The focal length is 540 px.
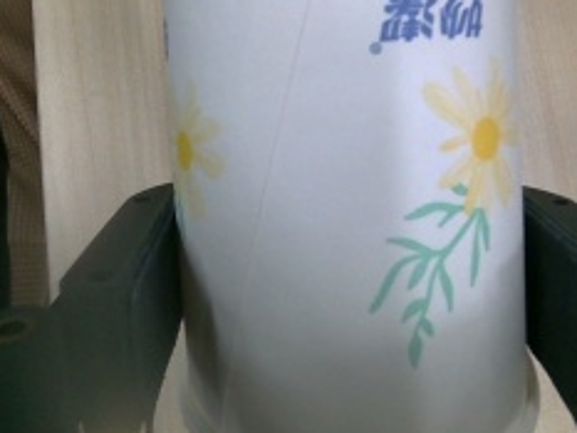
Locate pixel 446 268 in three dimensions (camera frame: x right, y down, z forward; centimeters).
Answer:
(1.8, 0.6, 6.1)

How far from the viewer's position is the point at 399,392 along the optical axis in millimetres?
63

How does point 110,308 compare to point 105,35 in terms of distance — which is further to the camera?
point 105,35

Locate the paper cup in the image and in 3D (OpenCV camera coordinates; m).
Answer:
(342, 174), at (0.006, -0.005, 0.058)

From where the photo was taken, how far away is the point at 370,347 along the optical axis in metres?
0.062

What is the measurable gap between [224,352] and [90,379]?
0.053 feet

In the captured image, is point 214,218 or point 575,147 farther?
point 575,147

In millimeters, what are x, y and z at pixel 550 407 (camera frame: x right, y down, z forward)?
(70, 51, 145)

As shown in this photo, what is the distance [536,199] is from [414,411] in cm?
4.0

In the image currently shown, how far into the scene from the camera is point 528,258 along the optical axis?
81 mm

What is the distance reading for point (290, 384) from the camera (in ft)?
0.212

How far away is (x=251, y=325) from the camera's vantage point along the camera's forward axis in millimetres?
66

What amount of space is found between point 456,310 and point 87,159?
13.1 cm

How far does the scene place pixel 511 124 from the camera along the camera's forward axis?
0.208 feet

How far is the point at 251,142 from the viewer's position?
0.198ft

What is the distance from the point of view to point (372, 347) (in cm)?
6.2

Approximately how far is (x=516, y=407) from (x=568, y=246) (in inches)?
0.88
